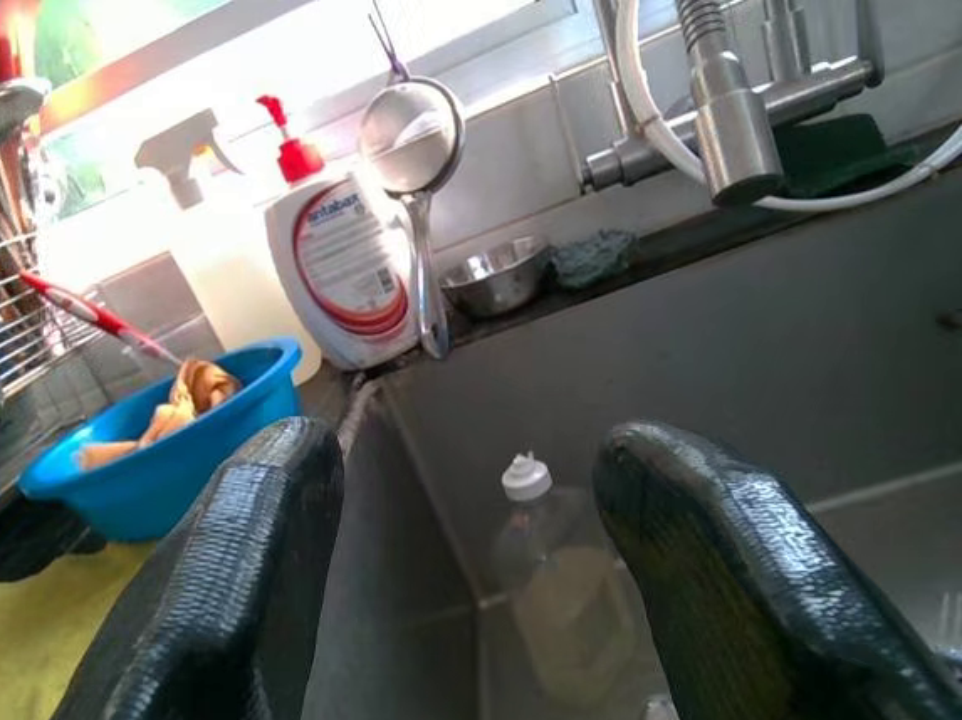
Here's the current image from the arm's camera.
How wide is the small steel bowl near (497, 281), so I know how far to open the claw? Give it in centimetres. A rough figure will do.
Looks like 7 centimetres.
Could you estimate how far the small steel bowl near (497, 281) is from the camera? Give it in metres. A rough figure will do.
Somewhere near 0.46 metres.
